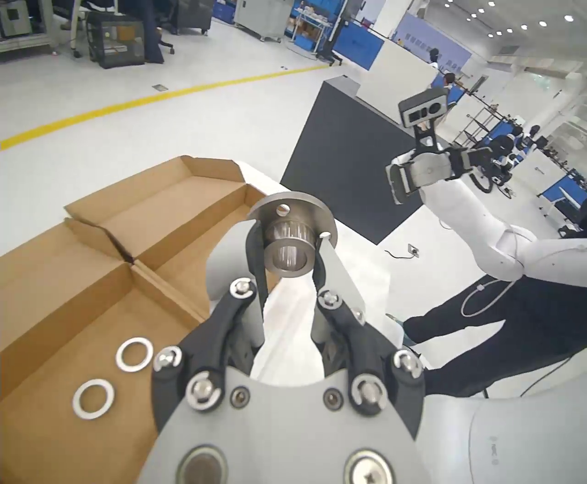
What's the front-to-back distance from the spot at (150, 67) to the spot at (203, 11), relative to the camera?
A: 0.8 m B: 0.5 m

A

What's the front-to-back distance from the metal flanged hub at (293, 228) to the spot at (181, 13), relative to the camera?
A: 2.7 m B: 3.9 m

A

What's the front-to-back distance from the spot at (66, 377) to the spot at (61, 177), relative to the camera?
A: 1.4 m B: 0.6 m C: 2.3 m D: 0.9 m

D

